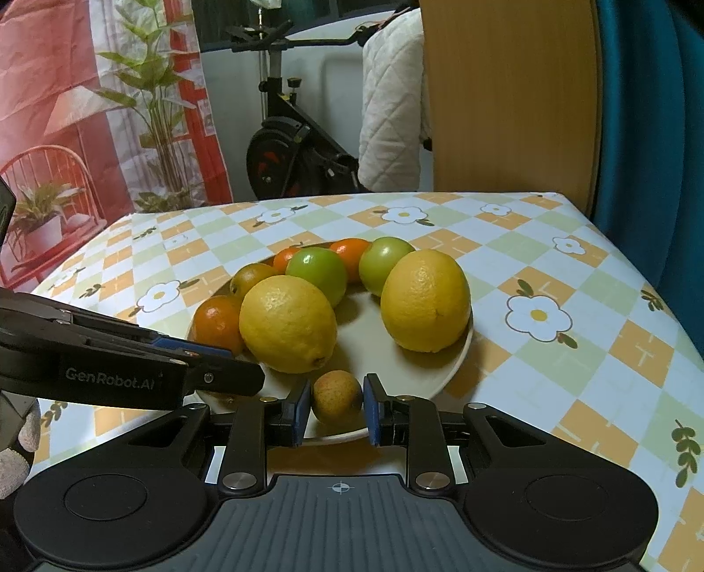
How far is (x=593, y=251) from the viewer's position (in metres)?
0.276

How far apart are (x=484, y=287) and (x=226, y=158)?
151.5 centimetres

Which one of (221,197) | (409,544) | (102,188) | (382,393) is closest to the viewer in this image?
(409,544)

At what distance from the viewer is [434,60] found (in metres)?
0.435

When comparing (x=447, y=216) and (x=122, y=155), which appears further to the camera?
(x=122, y=155)

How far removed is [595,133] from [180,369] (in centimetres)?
58.6

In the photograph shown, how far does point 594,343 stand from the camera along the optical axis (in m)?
0.185

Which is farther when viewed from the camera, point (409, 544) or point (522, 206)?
point (522, 206)

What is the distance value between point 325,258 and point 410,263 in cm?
6.3

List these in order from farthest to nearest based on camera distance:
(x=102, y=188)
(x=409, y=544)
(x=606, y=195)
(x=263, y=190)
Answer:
1. (x=263, y=190)
2. (x=102, y=188)
3. (x=606, y=195)
4. (x=409, y=544)

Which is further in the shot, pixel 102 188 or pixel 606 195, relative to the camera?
pixel 102 188

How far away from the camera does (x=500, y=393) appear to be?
0.574 feet

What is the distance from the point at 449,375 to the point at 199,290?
0.257 meters

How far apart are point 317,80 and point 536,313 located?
1.461 meters

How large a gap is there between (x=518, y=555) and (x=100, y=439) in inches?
10.02

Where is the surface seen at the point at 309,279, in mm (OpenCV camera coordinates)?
(-20, -19, 220)

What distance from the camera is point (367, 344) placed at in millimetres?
217

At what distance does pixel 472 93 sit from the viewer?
435mm

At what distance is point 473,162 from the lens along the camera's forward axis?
517mm

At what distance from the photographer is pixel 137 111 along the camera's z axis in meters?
0.781

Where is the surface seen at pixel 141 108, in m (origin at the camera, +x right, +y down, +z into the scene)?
(-0.647, -0.656, 0.785)

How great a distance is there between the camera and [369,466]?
0.504 feet

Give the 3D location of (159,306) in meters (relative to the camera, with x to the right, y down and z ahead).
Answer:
(-0.182, -0.001, 0.300)
